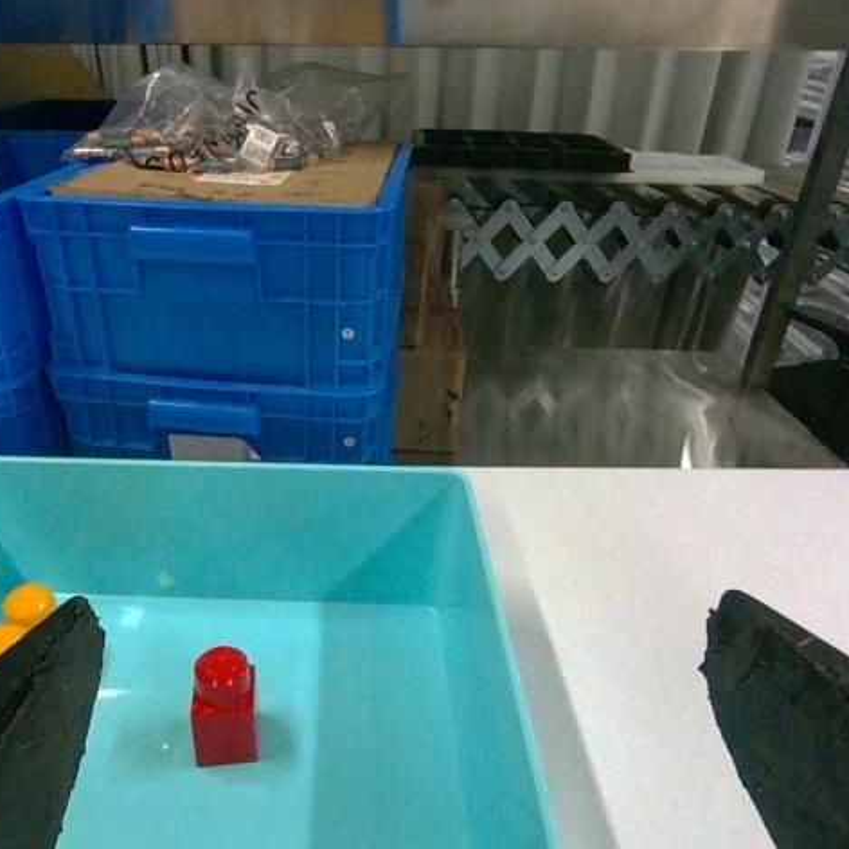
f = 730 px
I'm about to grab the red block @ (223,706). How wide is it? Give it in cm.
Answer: 3.1 cm
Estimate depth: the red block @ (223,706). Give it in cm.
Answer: 34.6 cm
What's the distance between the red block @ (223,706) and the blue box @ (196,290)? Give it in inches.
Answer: 14.8 in
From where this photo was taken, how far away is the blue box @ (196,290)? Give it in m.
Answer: 0.618 m
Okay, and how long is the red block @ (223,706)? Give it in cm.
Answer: 6.0 cm
